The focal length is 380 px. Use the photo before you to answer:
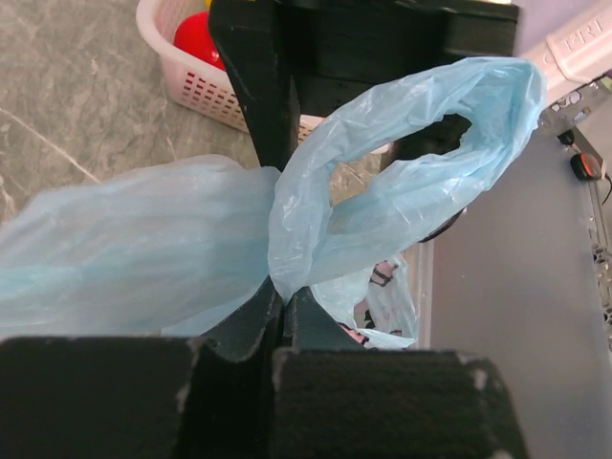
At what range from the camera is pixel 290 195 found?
115 millimetres

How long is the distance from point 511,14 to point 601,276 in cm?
79.8

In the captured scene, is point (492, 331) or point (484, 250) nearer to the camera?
point (492, 331)

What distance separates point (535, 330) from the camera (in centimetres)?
56.3

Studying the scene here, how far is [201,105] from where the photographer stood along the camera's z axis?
38.5 centimetres

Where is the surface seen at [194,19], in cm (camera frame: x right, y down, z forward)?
(-10.6, -20.4, 35.6)

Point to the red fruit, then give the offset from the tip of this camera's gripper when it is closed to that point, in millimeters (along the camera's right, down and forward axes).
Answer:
(196, 38), offset (-97, -202, 204)

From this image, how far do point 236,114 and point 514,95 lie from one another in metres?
0.313

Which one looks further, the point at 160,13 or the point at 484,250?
the point at 484,250

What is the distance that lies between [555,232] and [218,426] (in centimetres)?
78.9

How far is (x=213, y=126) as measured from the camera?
1.366 feet

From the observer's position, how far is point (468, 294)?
517mm

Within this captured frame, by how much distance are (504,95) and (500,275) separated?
518 mm

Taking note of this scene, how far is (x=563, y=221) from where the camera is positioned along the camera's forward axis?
27.88 inches

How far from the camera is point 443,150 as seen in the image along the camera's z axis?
0.484 ft

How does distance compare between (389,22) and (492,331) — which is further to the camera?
(492,331)

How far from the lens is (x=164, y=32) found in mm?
333

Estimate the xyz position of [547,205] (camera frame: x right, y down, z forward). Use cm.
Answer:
(45.8, -5.1, 69.9)
